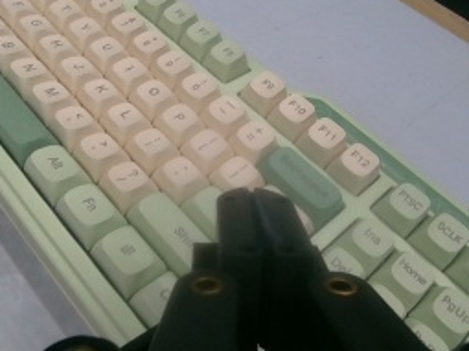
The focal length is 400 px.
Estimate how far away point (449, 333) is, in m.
0.140
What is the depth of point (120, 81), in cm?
18.6
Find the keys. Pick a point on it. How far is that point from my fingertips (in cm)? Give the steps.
Where the fingertips would meet: at (249, 234), depth ≈ 11.2 cm
Keys: at (133, 129), depth ≈ 17.0 cm
Ahead = object depth - fingertip depth = 17.0 - 11.2 = 5.8 cm
Right of the fingertips ≈ -4.5 cm
Down from the fingertips ≈ -4.1 cm
Straight-line distance = sqrt(ahead^2 + right^2 + down^2) = sqrt(5.8^2 + (-4.5)^2 + (-4.1)^2) = 8.4 cm
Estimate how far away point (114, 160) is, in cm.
16.0
